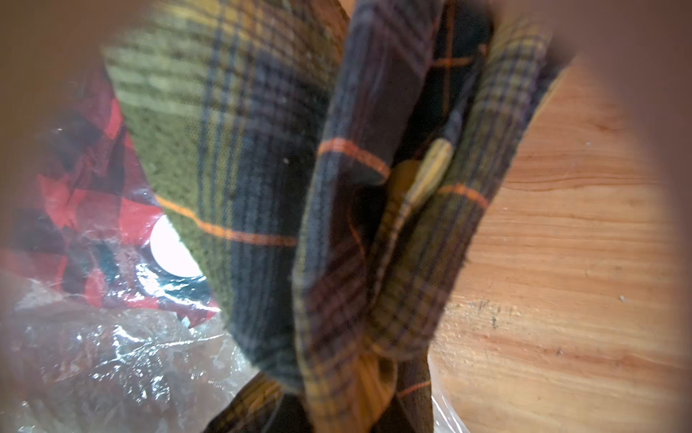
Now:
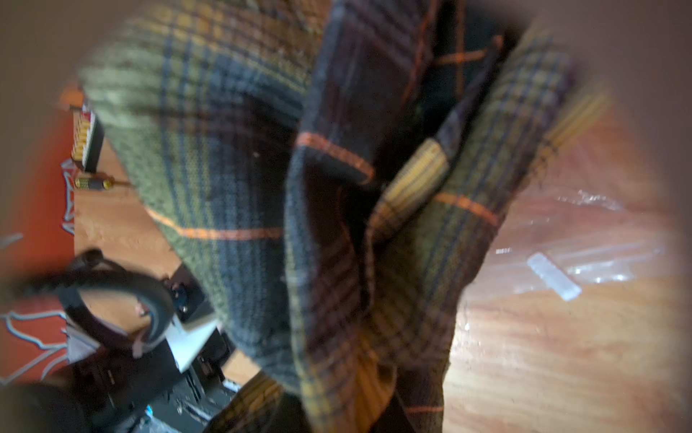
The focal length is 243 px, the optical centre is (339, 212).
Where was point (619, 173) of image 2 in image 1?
[559, 319]
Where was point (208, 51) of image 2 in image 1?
moved
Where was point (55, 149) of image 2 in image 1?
out of view
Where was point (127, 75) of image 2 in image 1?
moved
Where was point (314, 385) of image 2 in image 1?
moved
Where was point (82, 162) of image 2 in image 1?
out of view
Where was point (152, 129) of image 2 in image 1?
moved
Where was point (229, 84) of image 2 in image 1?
moved
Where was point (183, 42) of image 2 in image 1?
moved
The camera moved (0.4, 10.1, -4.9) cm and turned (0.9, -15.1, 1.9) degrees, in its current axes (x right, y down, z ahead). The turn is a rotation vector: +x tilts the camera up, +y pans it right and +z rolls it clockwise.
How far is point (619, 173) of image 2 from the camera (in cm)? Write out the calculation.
Same point in image 1: (559, 319)
Lens distortion: small, but non-square pixels can throw off triangulation
Depth by eye ≈ 18.5 cm
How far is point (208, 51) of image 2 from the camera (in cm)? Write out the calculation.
Same point in image 1: it moved, so can't triangulate
Depth by eye ≈ 5.0 cm
